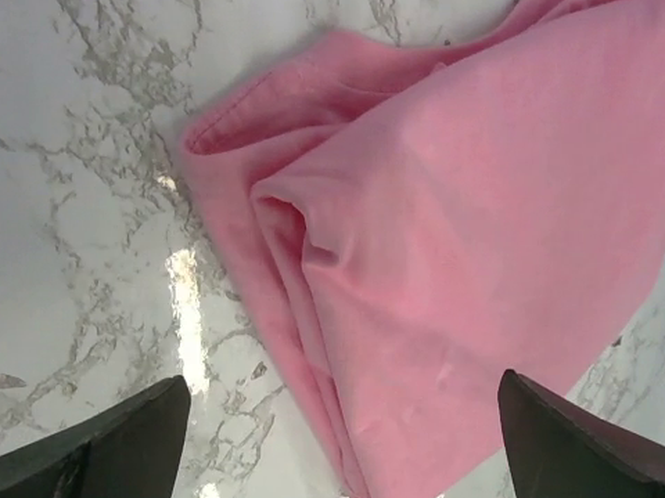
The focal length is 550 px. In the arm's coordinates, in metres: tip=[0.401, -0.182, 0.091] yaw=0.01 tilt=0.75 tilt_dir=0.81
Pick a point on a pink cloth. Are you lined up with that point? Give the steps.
Pink cloth: at (439, 219)
Going straight down, the gripper lands at: (229, 307)
Offset right in the picture: about 0.075 m
Offset up in the picture: about 0.032 m
Picture right, in the arm's axes = (cos(yaw), sin(yaw)) = (cos(0.01), sin(0.01)) = (1.000, 0.010)
Picture up, in the arm's axes = (-sin(yaw), cos(yaw)) = (-0.010, 1.000)
Move = offset right * picture right + offset up * picture up = 0.075 * (1.000, 0.010) + 0.032 * (-0.010, 1.000) = (0.075, 0.033) m
New position = tip + move = (0.401, -0.182) + (0.075, 0.033) = (0.476, -0.149) m
Length of the move = sqrt(0.075^2 + 0.033^2) = 0.082 m
Lined up (within 0.02 m)? 0.082 >= 0.02, so no
